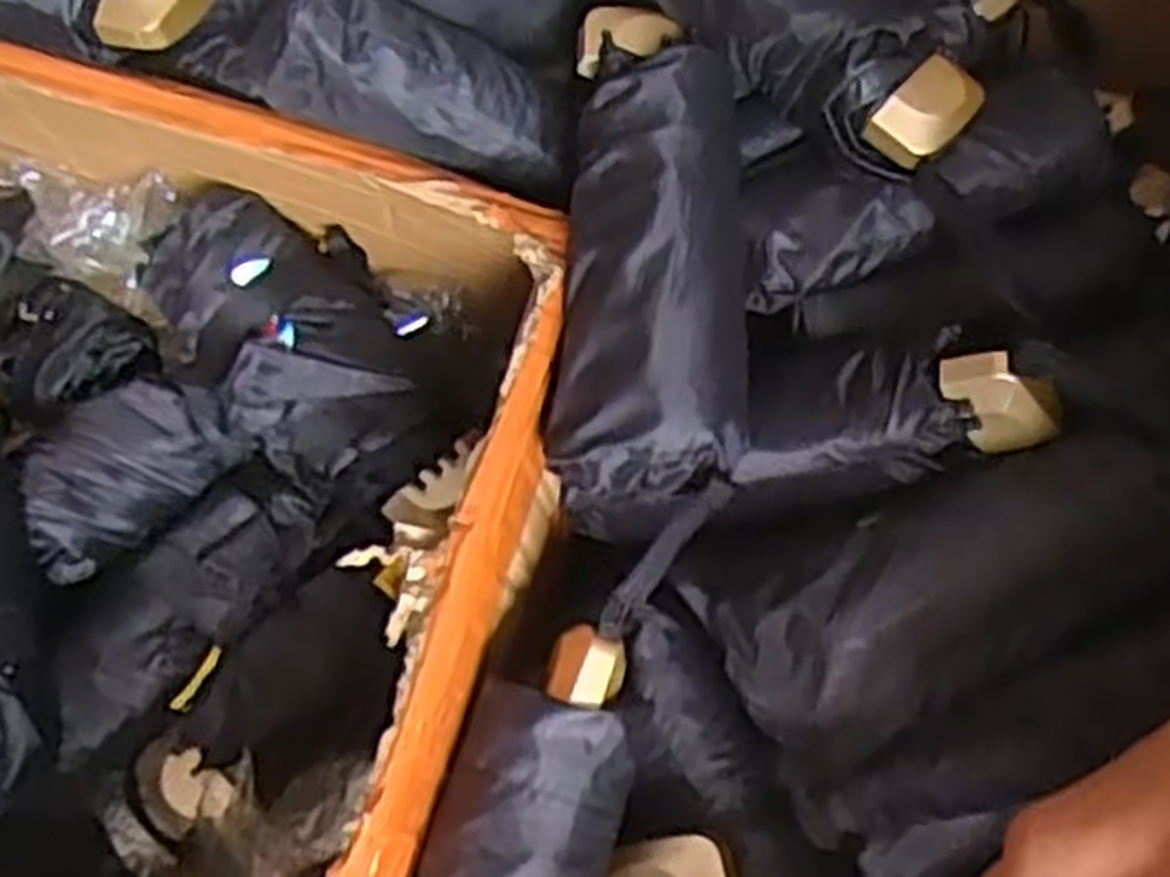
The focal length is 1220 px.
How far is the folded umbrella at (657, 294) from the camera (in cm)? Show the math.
Endpoints: (684, 42), (630, 545)
Actual size ≈ 17.1 cm
Apparent size = √((684 - 630)² + (545 - 42)²) = 506 px
Depth = focal length × actual size / apparent size = 1220 × 17.1 / 506 = 41.2 cm
